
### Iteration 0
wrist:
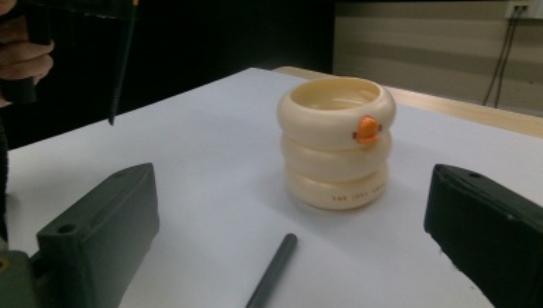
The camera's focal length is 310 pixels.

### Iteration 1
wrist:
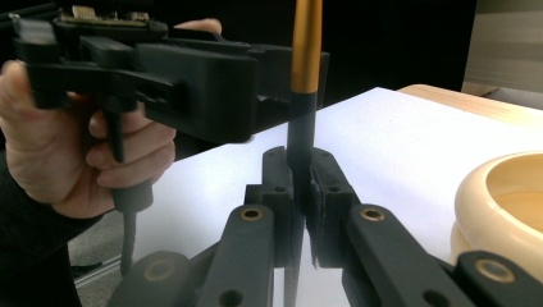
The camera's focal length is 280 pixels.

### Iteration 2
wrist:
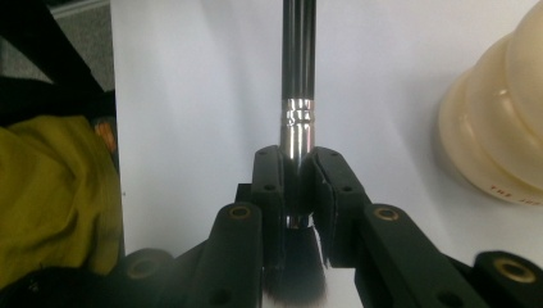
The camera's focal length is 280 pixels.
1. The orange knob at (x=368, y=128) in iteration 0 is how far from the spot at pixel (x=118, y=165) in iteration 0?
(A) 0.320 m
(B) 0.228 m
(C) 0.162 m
(A) 0.320 m
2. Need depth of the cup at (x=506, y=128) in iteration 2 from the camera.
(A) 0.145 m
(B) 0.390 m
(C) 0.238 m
(A) 0.145 m
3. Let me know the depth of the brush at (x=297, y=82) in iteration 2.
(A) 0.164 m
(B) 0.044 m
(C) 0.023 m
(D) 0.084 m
(D) 0.084 m
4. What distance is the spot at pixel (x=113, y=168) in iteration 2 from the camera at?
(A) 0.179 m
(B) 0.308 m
(B) 0.308 m
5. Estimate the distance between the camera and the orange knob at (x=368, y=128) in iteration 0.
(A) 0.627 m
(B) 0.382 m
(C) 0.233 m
(C) 0.233 m
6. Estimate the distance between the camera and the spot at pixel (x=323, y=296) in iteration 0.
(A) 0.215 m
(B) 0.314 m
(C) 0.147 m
(A) 0.215 m
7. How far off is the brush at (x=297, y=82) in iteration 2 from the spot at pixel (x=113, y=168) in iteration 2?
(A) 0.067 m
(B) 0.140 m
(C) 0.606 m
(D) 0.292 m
(D) 0.292 m
